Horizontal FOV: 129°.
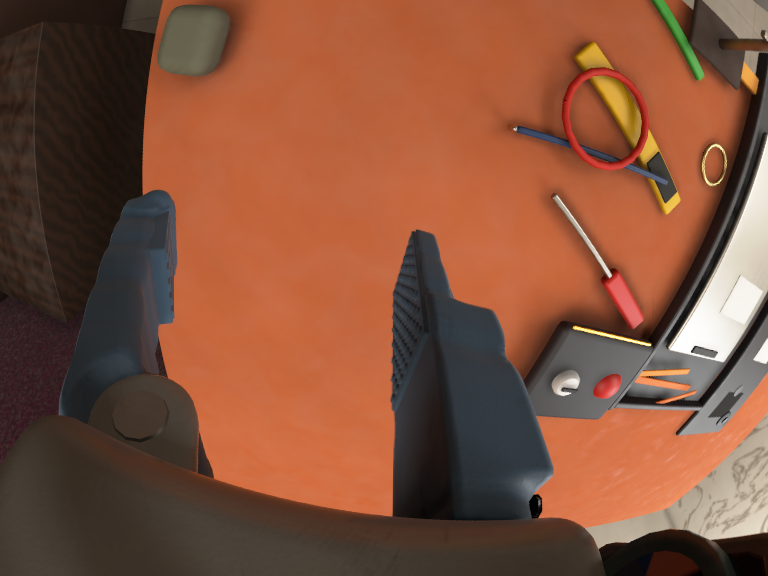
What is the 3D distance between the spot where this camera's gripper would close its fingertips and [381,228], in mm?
142

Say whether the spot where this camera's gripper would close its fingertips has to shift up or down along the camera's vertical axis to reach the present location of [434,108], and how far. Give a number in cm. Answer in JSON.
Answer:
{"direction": "up", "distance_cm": 12.4}

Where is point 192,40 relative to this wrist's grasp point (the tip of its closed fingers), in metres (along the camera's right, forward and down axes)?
(-0.142, 0.026, -0.164)

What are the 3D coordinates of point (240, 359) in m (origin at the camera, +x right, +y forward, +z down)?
(-0.163, 0.360, 0.081)

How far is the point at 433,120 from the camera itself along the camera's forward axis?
23.5cm

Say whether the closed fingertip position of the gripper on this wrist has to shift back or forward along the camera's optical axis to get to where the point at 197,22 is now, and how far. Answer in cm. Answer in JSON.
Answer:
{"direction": "forward", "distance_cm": 1.9}

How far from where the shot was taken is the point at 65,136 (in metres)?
0.39

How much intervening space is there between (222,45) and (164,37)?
0.05m

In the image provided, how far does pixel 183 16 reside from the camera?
0.16 meters

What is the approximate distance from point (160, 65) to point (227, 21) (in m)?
0.06

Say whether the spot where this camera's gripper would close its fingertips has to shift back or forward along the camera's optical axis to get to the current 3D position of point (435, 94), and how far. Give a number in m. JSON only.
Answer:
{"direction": "forward", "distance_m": 0.080}

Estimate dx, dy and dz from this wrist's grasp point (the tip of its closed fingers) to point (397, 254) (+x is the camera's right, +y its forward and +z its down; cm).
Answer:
(0.5, 14.8, -1.8)

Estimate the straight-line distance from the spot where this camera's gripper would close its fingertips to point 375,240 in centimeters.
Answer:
14.5

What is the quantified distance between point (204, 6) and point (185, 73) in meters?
0.05

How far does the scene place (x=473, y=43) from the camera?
0.20m

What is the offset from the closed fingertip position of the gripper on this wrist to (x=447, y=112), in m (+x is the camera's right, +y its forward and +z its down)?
(0.041, 0.087, -0.121)

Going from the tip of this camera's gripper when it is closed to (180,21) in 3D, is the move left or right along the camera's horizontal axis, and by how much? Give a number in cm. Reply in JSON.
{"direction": "left", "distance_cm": 15.3}

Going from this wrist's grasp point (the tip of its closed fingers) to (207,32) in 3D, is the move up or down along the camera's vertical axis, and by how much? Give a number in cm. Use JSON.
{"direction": "up", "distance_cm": 16.9}

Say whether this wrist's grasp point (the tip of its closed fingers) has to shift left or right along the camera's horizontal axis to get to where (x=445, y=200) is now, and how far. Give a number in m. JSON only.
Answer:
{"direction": "right", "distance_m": 0.043}

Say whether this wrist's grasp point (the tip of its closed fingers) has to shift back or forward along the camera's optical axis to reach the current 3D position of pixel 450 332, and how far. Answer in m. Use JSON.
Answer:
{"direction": "back", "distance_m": 0.068}
